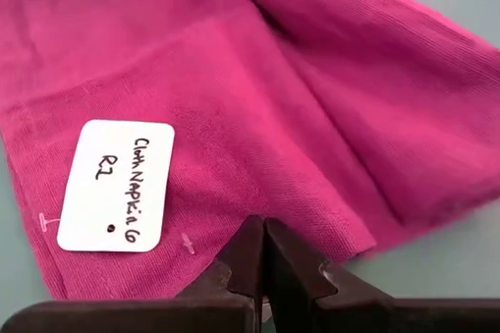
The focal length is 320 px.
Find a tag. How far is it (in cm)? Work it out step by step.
Location: (111, 216)
Endpoints: (107, 250), (124, 121)
Apparent size = √((124 − 107)² + (250 − 121)²) = 130 px
Physical size ≈ 5.0 cm
Depth = focal length × physical size / apparent size = 320 × 5.0 / 130 = 12.3 cm
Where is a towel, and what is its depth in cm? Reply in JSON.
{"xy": [354, 116], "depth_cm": 11.9}
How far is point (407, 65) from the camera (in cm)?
11.7
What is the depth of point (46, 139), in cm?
12.8
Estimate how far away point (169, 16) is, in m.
0.15
